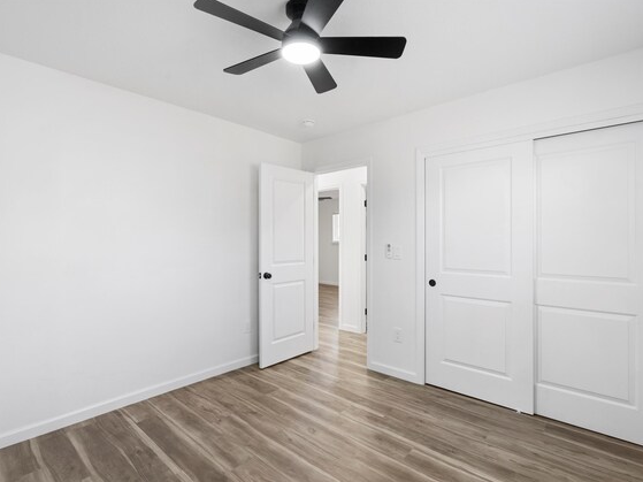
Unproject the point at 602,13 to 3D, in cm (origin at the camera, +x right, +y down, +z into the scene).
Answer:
(148, -120, 184)

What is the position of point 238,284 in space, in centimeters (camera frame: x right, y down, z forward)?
(-86, 46, 355)

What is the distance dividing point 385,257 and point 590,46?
82.8 inches

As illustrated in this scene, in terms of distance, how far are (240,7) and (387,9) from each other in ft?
2.45

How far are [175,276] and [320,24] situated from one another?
2.36 metres

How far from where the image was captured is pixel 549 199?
8.46 ft

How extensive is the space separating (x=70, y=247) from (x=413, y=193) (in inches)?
111

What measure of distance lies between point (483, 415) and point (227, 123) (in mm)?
3419

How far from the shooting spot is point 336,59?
2.27 m

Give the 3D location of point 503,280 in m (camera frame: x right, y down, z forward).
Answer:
(1.44, 0.31, 2.77)

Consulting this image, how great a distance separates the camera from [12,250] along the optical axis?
2.20 metres

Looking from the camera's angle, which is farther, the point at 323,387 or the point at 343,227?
the point at 343,227

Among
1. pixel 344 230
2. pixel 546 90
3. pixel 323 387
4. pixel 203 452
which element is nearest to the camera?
pixel 203 452

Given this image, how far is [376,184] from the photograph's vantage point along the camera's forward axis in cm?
345

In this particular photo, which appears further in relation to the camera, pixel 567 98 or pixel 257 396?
pixel 257 396

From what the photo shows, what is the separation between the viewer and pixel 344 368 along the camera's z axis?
3529 mm

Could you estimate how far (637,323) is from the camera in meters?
2.26

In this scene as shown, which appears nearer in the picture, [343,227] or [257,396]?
[257,396]

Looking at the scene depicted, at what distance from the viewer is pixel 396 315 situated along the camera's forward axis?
3.33m

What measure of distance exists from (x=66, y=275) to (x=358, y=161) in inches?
108

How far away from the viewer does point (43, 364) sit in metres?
2.32

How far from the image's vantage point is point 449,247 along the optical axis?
3.04 meters

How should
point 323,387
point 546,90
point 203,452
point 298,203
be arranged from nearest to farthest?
point 203,452 → point 546,90 → point 323,387 → point 298,203
